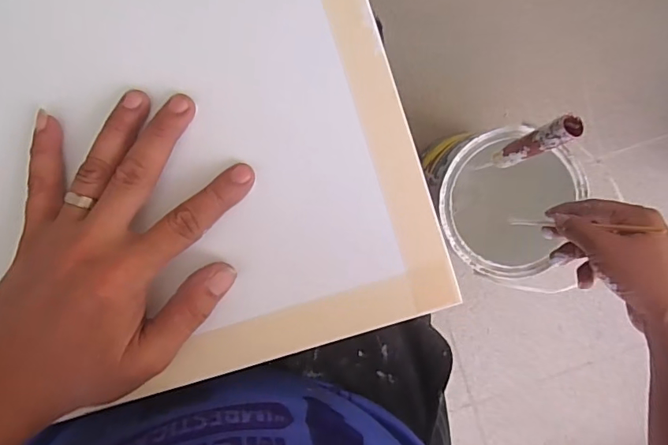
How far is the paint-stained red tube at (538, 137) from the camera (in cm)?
50.6
